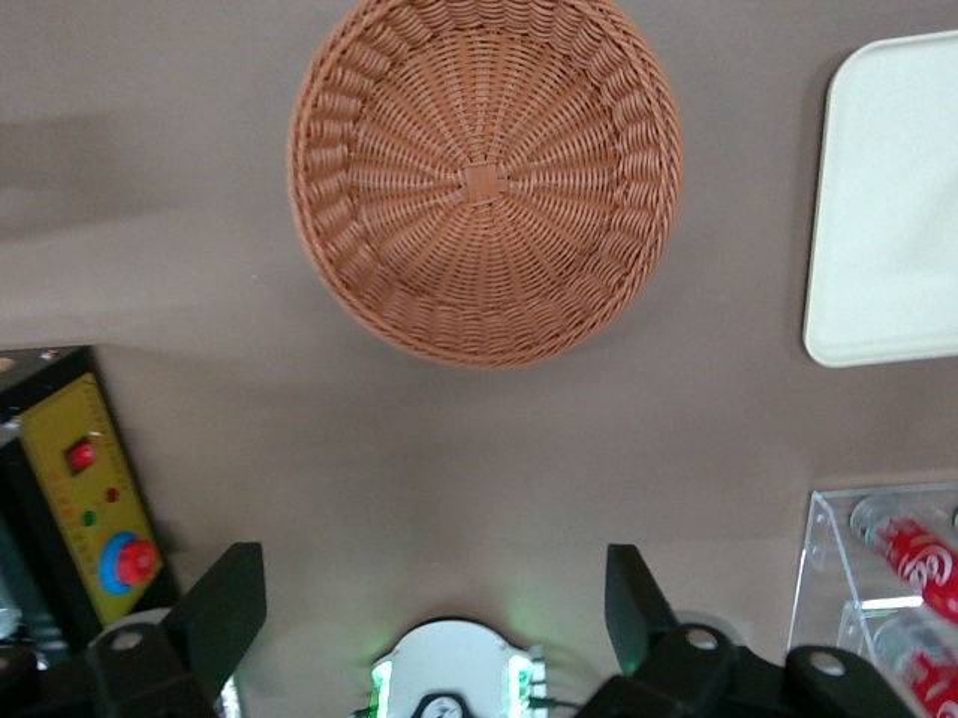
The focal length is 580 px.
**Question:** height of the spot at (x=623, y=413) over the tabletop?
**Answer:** 0.0 centimeters

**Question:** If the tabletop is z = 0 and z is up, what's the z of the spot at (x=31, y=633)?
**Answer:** 14.0 centimeters

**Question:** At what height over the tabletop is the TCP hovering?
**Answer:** 37.3 centimeters

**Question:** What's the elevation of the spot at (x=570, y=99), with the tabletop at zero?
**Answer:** 1.5 centimeters

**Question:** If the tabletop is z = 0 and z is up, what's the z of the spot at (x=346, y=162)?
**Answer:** 1.7 centimeters

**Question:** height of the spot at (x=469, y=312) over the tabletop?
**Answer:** 1.7 centimeters

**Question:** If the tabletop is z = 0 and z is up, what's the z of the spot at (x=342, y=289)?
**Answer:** 5.4 centimeters

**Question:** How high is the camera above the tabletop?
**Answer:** 50.3 centimeters

